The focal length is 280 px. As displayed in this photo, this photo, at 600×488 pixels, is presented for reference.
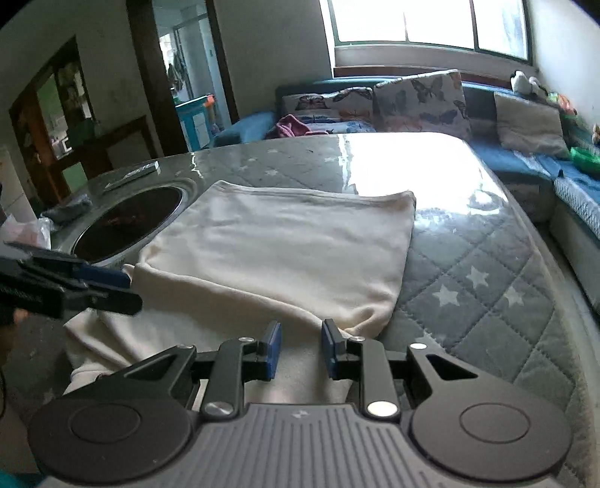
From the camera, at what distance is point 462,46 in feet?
5.366

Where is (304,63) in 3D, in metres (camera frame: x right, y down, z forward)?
(0.034, -1.373, 1.604)

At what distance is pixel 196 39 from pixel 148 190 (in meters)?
3.858

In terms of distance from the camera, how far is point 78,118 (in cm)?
208.1

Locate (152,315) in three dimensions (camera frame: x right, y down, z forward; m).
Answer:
(-0.132, 0.049, 0.222)

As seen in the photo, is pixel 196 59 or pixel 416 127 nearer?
pixel 416 127

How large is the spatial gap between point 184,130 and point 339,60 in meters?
1.817

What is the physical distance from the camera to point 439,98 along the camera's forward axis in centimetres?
136.5

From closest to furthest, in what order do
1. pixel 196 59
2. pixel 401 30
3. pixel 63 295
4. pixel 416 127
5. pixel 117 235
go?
pixel 63 295
pixel 117 235
pixel 416 127
pixel 401 30
pixel 196 59

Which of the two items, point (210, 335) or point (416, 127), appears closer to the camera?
point (210, 335)

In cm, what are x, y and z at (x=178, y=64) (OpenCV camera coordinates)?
(-165.7, -267.4, 286.7)

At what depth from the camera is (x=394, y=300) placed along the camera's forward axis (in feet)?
0.657

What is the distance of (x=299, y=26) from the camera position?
1.423m

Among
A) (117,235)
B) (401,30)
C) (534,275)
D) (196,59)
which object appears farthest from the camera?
(196,59)

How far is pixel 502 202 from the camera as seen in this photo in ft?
0.945

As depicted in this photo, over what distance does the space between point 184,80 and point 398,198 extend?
13.336 feet

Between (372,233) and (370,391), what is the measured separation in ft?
0.720

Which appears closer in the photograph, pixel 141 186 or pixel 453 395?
pixel 453 395

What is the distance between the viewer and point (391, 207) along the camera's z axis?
11.67 inches

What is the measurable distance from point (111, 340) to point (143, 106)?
8.276 ft

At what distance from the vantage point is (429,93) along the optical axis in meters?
1.369

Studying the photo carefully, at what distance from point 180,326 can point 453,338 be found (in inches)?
8.31

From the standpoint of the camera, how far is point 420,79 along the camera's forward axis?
1.345 meters
